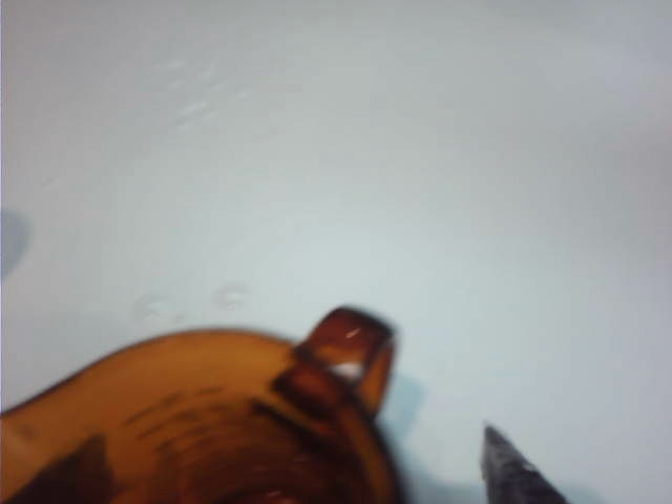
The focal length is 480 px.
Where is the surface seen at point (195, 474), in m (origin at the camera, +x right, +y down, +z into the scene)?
(-0.033, 0.051, 0.109)

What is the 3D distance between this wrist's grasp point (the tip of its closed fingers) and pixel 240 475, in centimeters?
2.6

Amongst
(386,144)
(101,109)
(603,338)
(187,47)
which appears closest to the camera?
(603,338)

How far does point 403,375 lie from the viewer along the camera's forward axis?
129mm

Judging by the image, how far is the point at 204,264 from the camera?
6.18 inches

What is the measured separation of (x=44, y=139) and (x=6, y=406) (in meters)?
0.12

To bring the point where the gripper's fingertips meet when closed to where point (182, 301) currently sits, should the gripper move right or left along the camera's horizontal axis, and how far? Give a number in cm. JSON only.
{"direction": "left", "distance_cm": 4.1}

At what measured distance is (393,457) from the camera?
116 millimetres

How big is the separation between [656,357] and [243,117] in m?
0.17

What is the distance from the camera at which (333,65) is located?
229mm

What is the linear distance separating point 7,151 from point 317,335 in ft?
0.54

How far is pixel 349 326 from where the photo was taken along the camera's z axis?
0.14 metres

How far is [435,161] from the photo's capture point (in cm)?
18.1

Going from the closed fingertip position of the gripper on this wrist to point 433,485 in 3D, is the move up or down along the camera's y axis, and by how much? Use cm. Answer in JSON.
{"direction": "down", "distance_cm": 1.8}

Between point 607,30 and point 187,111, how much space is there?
202 millimetres

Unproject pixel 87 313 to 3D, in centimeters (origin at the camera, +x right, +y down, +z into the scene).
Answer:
(-7.8, 1.9, 14.8)

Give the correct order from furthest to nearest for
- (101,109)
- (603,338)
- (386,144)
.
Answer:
1. (101,109)
2. (386,144)
3. (603,338)

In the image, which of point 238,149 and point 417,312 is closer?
point 417,312

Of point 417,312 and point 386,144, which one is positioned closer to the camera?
point 417,312

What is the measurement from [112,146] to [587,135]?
7.50 inches

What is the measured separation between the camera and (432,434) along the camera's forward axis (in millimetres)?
119

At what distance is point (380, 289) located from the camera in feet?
0.48

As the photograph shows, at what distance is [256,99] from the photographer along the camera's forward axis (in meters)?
0.21

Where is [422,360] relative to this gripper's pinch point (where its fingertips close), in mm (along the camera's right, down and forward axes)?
(31, -7, 36)

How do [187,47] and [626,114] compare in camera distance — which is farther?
[187,47]

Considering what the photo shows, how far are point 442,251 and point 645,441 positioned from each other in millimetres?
73

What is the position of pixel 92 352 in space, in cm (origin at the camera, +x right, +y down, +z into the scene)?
(-7.2, 2.9, 13.9)
